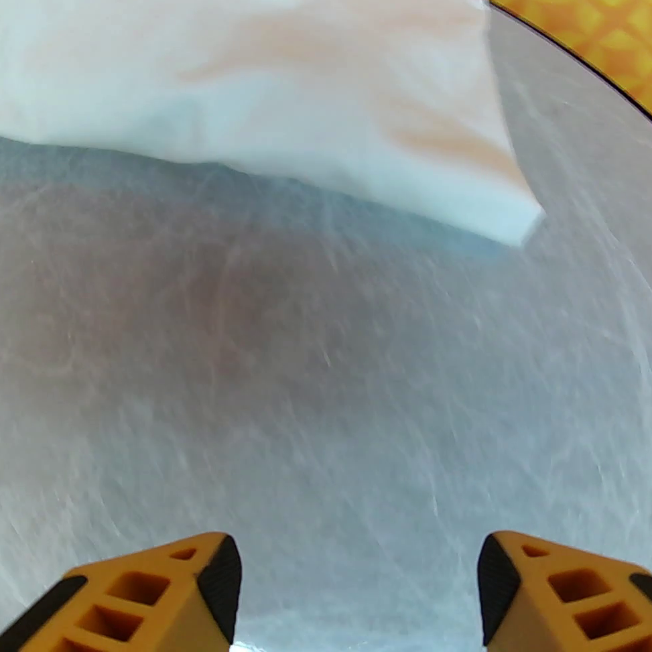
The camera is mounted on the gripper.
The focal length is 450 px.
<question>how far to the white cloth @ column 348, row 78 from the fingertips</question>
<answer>Approximately 0.18 meters.</answer>
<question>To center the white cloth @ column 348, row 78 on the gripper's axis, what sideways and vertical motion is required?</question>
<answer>Right by 0.01 meters and up by 0.10 meters.</answer>
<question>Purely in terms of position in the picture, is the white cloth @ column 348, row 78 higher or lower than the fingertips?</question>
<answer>Higher.</answer>
